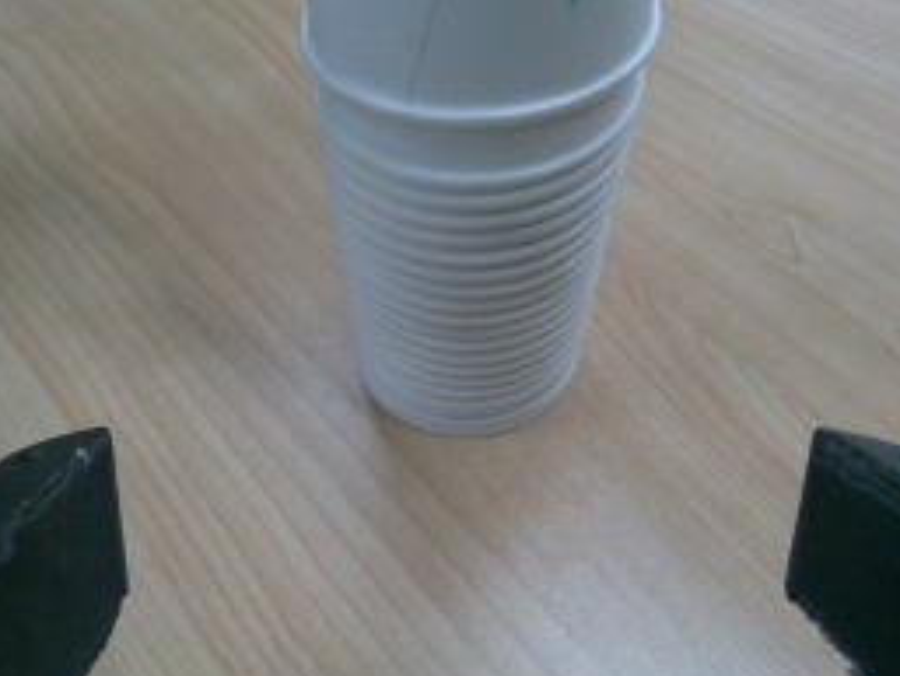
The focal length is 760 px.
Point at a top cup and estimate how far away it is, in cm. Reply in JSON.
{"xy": [453, 57], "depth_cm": 13.4}
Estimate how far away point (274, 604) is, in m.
0.21
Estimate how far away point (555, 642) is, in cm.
19.8
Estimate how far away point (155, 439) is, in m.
0.24
